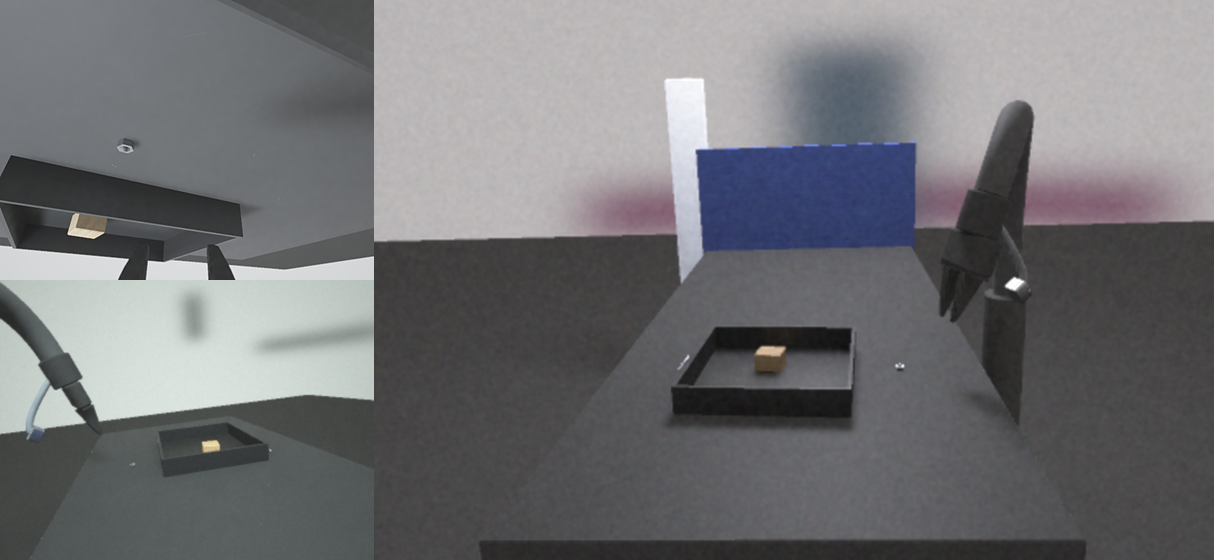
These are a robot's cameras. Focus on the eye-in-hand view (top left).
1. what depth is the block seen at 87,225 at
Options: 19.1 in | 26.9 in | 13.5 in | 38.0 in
13.5 in
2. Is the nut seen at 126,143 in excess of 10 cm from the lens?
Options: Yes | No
Yes
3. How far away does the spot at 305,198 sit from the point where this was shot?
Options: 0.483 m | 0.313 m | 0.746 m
0.313 m
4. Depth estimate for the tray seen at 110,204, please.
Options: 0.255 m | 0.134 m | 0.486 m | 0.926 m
0.255 m
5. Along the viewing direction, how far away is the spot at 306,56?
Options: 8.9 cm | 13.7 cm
13.7 cm
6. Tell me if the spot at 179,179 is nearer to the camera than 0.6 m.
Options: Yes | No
Yes
